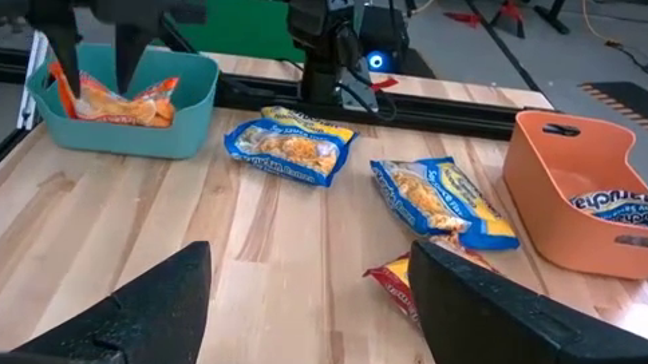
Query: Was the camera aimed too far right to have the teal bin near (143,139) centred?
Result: yes
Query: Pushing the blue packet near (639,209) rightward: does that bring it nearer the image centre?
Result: no
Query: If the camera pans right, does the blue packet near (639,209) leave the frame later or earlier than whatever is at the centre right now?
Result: later
